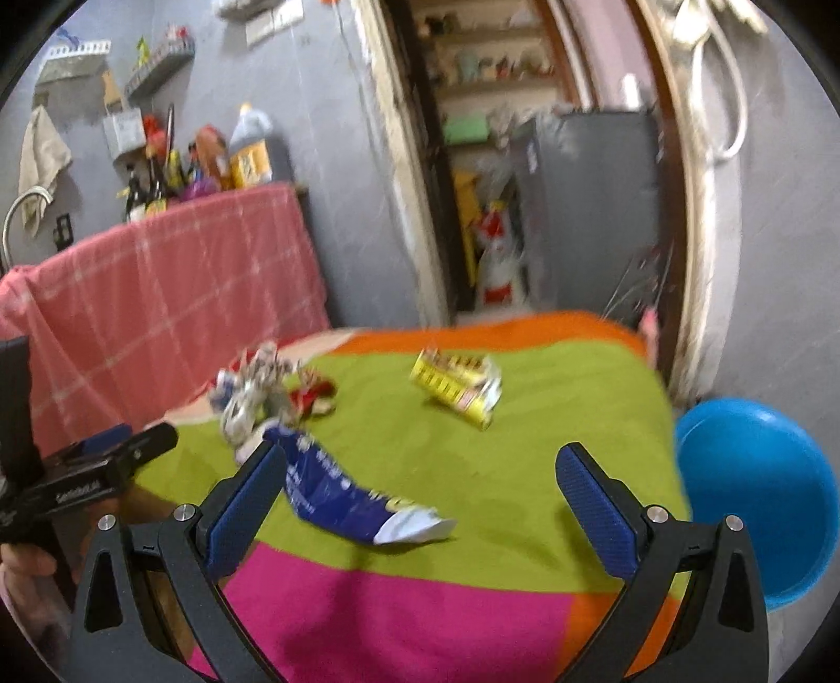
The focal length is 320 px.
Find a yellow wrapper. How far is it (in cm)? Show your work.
Location: (457, 386)
Endpoints: (420, 352), (497, 402)
Size in pixels = √((497 − 420)² + (402 − 352)²) = 92 px
True size ≈ 6.4 cm
Distance from the camera = focal length × true size / size in pixels = 320 × 6.4 / 92 = 22.3 cm
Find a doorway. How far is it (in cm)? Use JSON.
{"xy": [489, 183], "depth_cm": 146.8}
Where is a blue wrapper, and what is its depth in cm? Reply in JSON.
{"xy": [340, 493], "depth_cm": 17.5}
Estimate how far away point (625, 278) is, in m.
0.935
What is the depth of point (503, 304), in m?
1.604
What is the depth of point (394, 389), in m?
0.274
